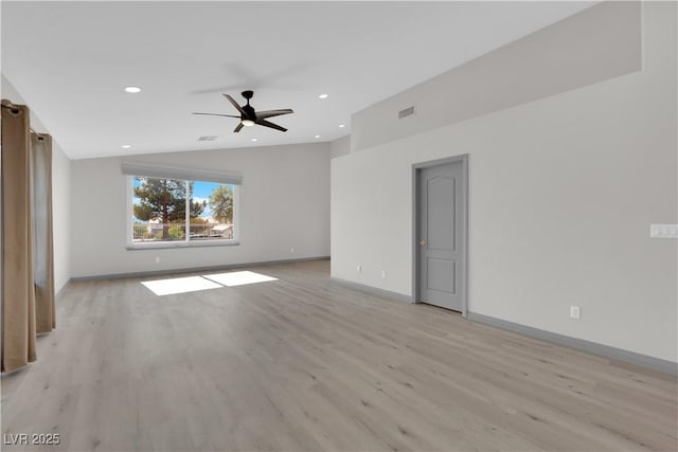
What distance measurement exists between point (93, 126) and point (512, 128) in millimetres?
5652

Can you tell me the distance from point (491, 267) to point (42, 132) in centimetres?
595

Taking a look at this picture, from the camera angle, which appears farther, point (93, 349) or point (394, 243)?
point (394, 243)

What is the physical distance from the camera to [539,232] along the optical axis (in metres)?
3.70

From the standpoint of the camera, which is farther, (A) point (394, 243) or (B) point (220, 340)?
(A) point (394, 243)

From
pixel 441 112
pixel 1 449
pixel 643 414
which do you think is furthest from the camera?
pixel 441 112

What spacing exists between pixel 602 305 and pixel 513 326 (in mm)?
948

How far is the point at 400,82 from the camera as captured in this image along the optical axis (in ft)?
17.0

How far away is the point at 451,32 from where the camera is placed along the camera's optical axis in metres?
3.75

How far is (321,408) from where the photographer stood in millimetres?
2295

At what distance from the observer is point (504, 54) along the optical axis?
14.0 feet

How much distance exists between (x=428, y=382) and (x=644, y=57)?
349 centimetres

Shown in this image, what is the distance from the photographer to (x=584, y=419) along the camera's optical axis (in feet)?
7.06

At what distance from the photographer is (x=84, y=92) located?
11.8ft

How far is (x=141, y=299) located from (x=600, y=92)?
6.73 metres

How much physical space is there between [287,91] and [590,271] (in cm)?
425

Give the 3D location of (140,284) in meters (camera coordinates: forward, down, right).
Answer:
(6.78, 1.18, -4.03)

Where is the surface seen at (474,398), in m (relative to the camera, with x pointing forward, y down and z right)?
(2.42, 1.25, 0.98)

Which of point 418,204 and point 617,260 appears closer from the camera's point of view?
point 617,260

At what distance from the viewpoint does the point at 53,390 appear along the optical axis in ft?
8.34

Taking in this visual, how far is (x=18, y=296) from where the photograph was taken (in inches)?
113

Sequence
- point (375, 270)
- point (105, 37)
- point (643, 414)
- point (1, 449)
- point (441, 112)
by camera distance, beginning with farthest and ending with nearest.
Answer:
point (375, 270)
point (441, 112)
point (105, 37)
point (643, 414)
point (1, 449)

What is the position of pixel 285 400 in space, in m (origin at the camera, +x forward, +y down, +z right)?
(2.39, 1.25, -0.38)
